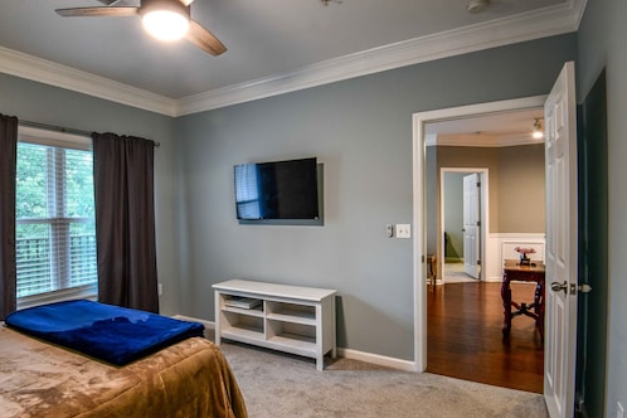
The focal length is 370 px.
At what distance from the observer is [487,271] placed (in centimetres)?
726

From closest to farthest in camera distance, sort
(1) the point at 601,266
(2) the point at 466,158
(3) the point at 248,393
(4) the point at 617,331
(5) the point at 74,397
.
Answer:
(5) the point at 74,397 → (4) the point at 617,331 → (1) the point at 601,266 → (3) the point at 248,393 → (2) the point at 466,158

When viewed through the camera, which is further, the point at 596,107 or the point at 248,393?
the point at 248,393

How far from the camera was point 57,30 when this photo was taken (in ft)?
8.35

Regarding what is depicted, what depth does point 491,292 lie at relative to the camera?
6233mm

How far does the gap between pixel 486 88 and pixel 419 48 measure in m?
0.60

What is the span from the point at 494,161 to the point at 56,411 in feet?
25.0

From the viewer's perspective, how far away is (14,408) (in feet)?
4.00

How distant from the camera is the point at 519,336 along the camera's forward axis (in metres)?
4.07

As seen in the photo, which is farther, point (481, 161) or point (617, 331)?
point (481, 161)

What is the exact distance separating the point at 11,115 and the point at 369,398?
3597 mm

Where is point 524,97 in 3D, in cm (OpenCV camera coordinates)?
(147, -78, 280)

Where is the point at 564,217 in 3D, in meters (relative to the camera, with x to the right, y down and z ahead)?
(1.28, 0.05, 2.03)

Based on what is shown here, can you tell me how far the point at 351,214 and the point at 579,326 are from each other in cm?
175

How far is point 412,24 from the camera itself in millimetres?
2766

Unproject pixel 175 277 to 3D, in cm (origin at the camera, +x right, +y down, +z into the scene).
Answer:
(-168, 83, 433)

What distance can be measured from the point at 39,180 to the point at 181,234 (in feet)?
5.30

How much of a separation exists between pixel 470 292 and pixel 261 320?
3946mm

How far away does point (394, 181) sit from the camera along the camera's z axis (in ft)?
10.5

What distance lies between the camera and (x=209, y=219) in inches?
164

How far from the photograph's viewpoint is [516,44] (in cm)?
282

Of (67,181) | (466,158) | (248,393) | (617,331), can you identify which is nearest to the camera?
(617,331)

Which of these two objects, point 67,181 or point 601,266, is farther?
point 67,181
